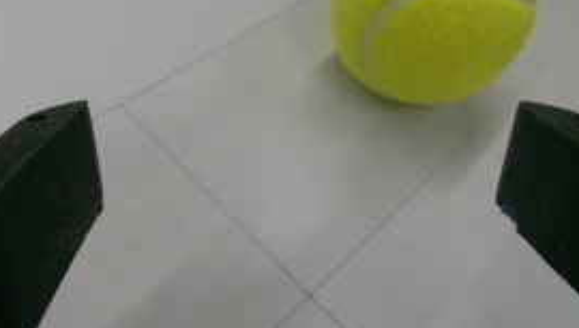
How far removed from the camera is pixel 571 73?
0.199m

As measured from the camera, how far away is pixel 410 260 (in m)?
0.140

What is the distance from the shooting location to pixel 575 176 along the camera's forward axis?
0.079 metres

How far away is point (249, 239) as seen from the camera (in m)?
0.137

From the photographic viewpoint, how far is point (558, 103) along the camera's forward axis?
187mm

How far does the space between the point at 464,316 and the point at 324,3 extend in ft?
0.458

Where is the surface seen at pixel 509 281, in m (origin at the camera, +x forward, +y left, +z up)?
(0.140, -0.065, -0.035)

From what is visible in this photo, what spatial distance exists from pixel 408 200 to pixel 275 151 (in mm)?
46

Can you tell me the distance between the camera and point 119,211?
13.7 centimetres

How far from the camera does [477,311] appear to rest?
134 millimetres

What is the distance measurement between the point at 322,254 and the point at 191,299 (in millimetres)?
40

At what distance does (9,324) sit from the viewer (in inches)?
2.58

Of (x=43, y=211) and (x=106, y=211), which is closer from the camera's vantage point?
(x=43, y=211)

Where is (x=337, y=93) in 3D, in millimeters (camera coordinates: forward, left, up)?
(176, -18, 27)

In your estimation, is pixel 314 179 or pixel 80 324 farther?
pixel 314 179

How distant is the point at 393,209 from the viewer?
5.89 inches

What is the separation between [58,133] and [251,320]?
0.233 ft

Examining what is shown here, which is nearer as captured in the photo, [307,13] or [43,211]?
[43,211]

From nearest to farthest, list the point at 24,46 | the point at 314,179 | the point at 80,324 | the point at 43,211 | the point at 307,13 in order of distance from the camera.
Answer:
1. the point at 43,211
2. the point at 80,324
3. the point at 314,179
4. the point at 24,46
5. the point at 307,13

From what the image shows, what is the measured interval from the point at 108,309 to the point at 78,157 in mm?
53

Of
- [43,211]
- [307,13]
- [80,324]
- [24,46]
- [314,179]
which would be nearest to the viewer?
[43,211]

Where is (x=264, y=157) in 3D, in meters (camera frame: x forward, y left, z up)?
(0.155, 0.008, 0.002)

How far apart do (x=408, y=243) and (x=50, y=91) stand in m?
0.132
